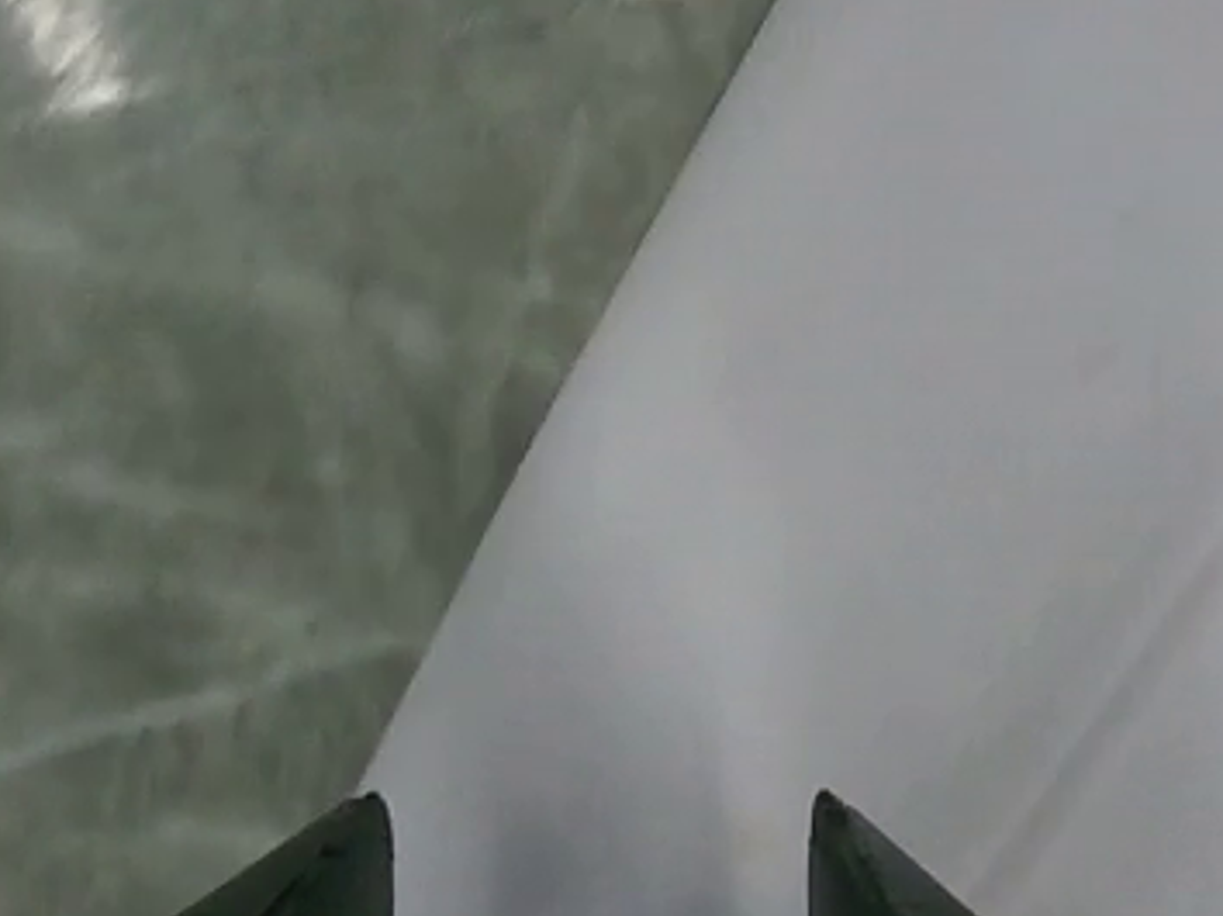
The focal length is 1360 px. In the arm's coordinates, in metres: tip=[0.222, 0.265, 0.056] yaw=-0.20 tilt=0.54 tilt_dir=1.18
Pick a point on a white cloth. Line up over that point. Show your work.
White cloth: at (1134, 437)
Where the gripper would land: (568, 673)
Offset right in the image ≈ 0.080 m
Offset up in the image ≈ 0.033 m
Image right, in the arm's axes = (cos(yaw), sin(yaw)) = (cos(-0.20), sin(-0.20)) = (0.980, -0.199)
Image up, in the arm's axes = (-sin(yaw), cos(yaw)) = (0.199, 0.980)
Move = offset right × image right + offset up × image up = 0.080 × (0.980, -0.199) + 0.033 × (0.199, 0.980) = (0.085, 0.016) m
New position = tip + move = (0.222, 0.265) + (0.085, 0.016) = (0.307, 0.281) m
Distance to move = √(0.085² + 0.016²) = 0.086 m
Already lined up (within 0.02 m)? 0.086 ≥ 0.02, so no
